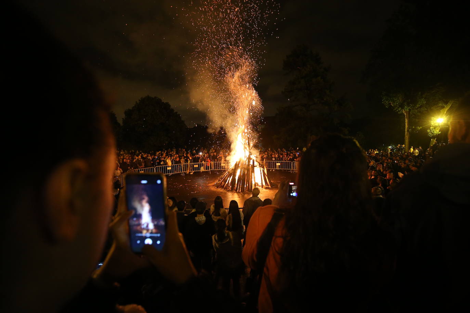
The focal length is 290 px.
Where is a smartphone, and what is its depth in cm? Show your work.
Location: (146, 209)
Edge pixels: (141, 251), (145, 173)
Size in pixels = sqrt((145 - 141)^2 + (251 - 173)^2) = 78 px
Physical size: about 14.5 cm
Distance = focal length * physical size / size in pixels = 290 * 14.5 / 78 = 53.9 cm
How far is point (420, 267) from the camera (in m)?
0.574
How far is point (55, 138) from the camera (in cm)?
45.4
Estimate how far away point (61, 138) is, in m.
0.455
